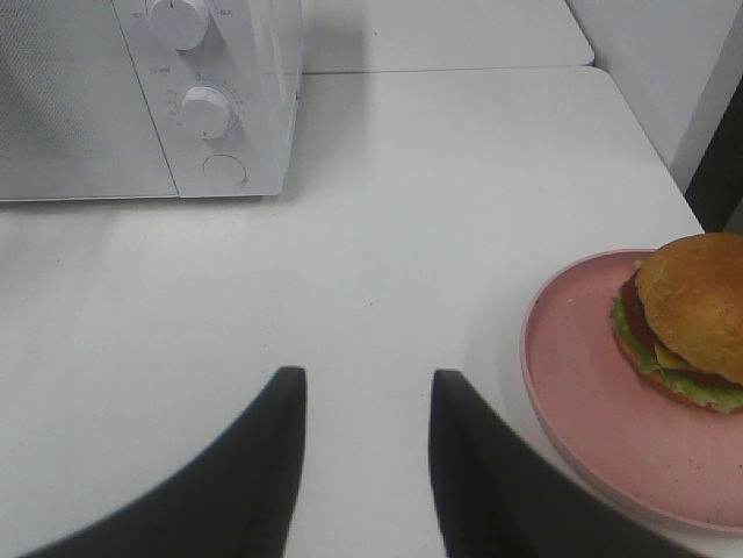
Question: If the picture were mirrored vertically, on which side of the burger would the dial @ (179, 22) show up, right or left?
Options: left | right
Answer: left

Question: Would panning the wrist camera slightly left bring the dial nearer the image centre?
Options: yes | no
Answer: yes

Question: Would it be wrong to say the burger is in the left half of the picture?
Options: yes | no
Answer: yes

